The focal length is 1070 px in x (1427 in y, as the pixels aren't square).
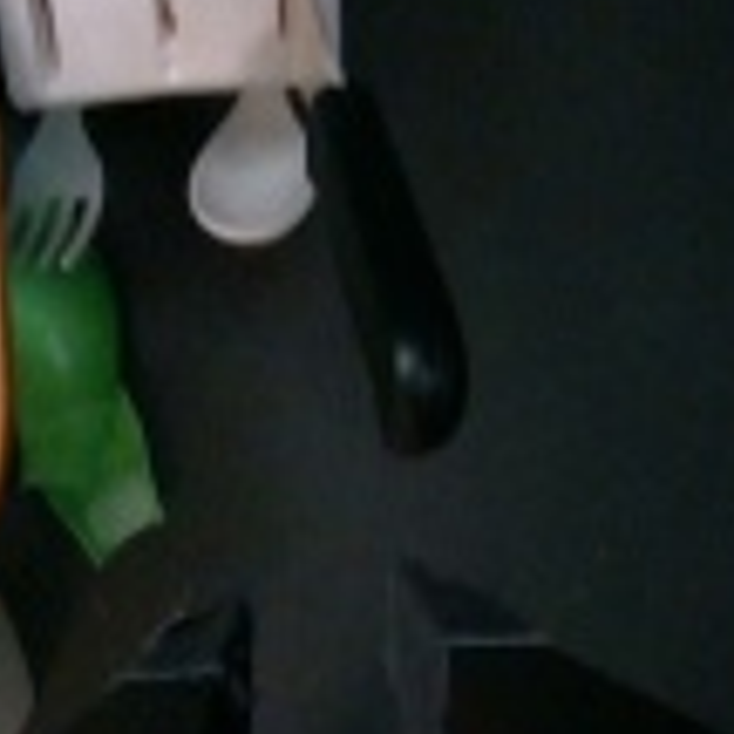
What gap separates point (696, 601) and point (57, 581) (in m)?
0.196

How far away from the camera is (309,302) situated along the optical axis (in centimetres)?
32.0

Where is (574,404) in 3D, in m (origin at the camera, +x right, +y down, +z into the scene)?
(0.062, 0.009, 0.328)

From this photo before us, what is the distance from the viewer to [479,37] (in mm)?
321

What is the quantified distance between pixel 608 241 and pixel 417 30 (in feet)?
0.238

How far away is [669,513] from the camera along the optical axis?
331 millimetres

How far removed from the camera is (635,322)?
0.328 metres

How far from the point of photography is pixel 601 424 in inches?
12.94

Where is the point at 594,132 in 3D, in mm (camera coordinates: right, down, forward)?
(66, -51, 324)

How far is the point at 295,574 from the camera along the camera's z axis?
1.062 ft

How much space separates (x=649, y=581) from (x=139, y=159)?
181 millimetres

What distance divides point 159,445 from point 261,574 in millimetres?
43

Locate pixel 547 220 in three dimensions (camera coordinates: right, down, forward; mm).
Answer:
(52, -32, 325)

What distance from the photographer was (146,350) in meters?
0.316

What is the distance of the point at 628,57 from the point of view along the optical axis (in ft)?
1.062

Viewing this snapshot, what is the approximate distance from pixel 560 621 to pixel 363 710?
6.4 cm

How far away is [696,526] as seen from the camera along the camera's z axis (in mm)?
332
